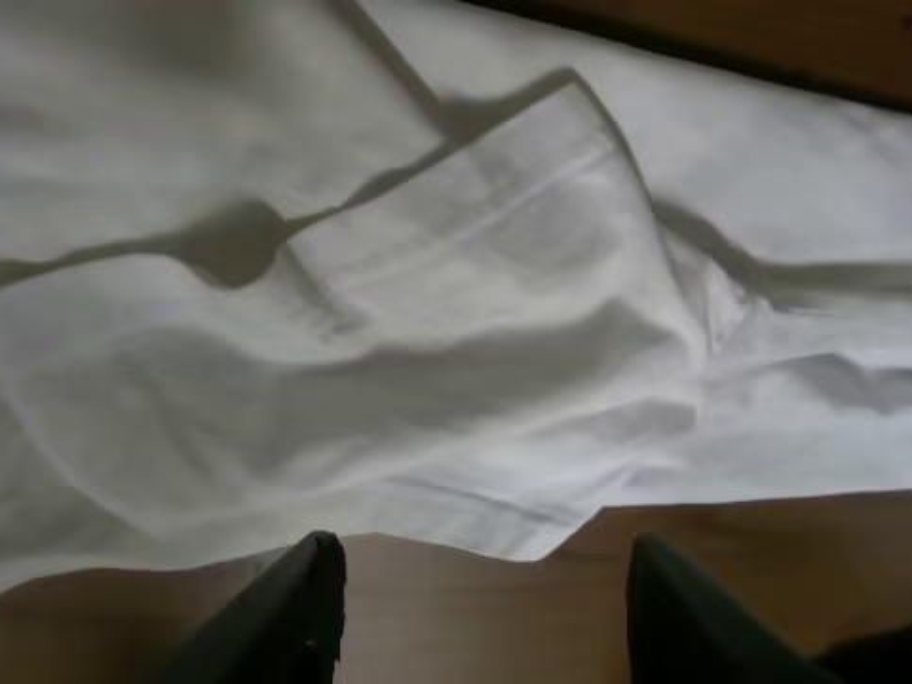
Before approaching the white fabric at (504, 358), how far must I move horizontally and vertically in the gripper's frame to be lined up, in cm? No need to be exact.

1cm right, then 2cm down.

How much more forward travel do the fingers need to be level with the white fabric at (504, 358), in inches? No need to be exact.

4in.

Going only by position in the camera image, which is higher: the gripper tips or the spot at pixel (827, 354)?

The spot at pixel (827, 354).

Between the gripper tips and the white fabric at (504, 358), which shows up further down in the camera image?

The gripper tips.

